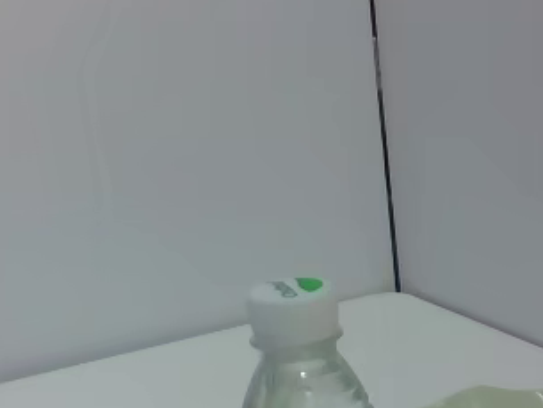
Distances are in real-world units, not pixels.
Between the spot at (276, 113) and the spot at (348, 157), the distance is 0.079 m.
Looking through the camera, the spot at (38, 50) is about 0.844 m away.
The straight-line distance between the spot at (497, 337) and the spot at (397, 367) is 0.092 m.
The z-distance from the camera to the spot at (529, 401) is 0.579 m.
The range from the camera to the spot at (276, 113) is 0.925 m.
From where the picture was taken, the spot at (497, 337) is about 0.836 m away.
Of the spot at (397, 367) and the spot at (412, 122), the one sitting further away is the spot at (412, 122).
